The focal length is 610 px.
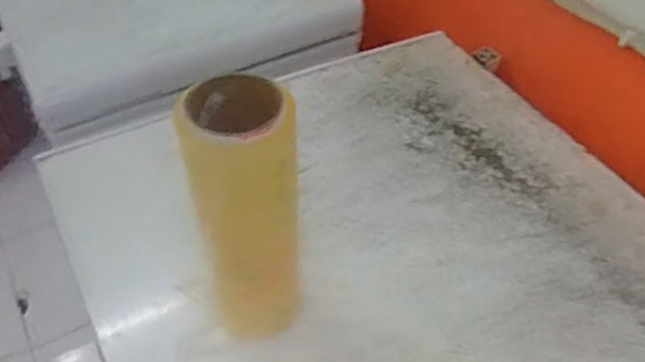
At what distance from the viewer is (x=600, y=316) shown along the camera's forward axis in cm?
74.3

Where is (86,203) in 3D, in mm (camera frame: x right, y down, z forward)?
(-347, 32, 893)

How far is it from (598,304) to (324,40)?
0.75 m

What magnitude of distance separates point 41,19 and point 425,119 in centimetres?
83.5

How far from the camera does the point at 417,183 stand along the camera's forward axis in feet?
2.91

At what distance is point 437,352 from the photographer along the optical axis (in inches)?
27.38

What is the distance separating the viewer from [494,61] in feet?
3.83

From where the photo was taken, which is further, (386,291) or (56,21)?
(56,21)

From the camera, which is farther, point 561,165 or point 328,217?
point 561,165

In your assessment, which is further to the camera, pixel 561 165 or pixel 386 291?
pixel 561 165

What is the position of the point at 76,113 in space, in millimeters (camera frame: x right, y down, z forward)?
(-450, -124, 1107)

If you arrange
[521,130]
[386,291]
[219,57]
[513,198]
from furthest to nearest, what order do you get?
[219,57] > [521,130] > [513,198] > [386,291]

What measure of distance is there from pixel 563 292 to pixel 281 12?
77.1 centimetres

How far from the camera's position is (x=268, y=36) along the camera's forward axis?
3.942 feet

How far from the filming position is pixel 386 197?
86.0 cm

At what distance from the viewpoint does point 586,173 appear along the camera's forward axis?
918 mm

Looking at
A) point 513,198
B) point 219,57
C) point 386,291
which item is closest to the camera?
point 386,291

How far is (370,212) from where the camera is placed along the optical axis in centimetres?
83.5

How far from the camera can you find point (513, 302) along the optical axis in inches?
29.53

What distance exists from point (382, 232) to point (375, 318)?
13.9 centimetres

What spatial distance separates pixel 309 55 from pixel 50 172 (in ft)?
1.87

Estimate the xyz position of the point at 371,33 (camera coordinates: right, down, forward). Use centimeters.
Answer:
(11.2, -33.9, 139.3)

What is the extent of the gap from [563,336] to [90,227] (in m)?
0.67
